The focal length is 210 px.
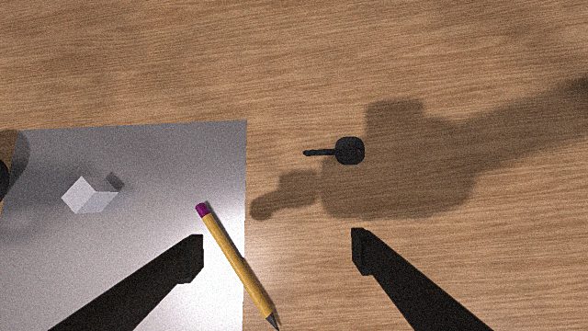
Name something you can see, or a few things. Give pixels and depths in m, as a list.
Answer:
- pen (236,264): 0.183 m
- key (343,151): 0.198 m
- block (89,195): 0.189 m

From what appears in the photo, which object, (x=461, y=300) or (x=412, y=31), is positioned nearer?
(x=461, y=300)

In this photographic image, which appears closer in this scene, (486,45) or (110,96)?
(486,45)

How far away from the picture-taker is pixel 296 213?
0.20 metres

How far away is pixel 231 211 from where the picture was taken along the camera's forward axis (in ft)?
0.66

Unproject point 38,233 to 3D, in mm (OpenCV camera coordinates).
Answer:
(-264, 70, 212)

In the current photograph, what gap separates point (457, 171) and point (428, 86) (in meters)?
0.09

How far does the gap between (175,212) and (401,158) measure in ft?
0.74

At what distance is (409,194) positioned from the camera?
0.19 m

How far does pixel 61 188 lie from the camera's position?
0.22 metres

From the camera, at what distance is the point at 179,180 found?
0.21 metres

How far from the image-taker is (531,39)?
20.4 centimetres

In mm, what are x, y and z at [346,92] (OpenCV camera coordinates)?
(54, -75, 210)

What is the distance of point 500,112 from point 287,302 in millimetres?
265

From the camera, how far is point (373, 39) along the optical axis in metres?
0.22

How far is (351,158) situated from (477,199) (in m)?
0.12

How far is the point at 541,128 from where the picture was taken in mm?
189

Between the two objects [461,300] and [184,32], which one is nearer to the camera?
[461,300]
